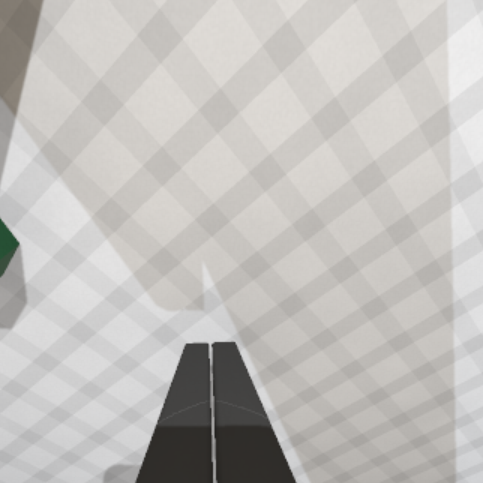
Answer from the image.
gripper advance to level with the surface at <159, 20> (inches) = 0.4
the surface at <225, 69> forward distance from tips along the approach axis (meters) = 0.009
